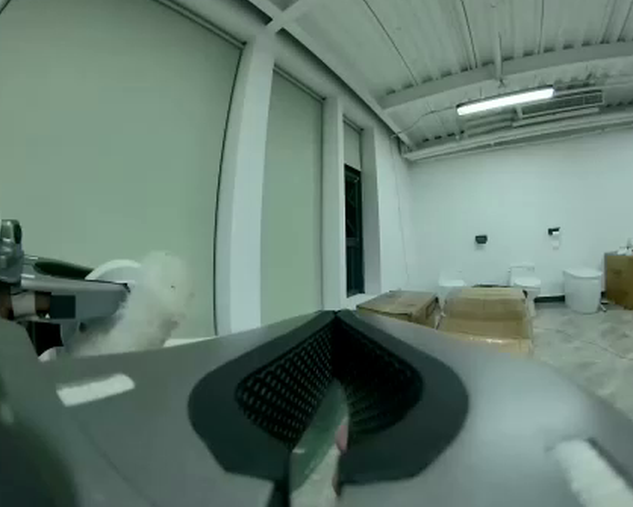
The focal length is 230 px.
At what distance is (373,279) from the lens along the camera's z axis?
2.695m

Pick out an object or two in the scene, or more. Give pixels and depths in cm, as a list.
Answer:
- duster [155,289]: 19.9 cm

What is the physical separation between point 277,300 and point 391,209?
1.958m

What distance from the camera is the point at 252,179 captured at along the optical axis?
1342 mm

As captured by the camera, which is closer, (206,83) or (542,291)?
(206,83)

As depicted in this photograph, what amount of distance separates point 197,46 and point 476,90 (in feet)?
9.695

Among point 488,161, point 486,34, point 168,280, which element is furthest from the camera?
point 488,161

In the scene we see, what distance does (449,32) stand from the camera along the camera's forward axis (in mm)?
1284

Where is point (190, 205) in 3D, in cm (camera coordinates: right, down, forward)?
(-74.0, -26.0, 124.0)

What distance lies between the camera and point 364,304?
1.854 metres

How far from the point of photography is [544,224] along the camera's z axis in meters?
2.386

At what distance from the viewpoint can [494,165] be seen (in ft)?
9.120

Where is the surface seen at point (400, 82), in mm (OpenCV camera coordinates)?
(961, -1944, 2075)

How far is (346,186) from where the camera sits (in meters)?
2.674

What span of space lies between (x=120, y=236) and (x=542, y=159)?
463.8cm

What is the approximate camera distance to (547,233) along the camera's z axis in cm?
236.6

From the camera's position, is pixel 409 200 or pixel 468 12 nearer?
pixel 468 12

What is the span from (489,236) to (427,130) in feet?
6.404
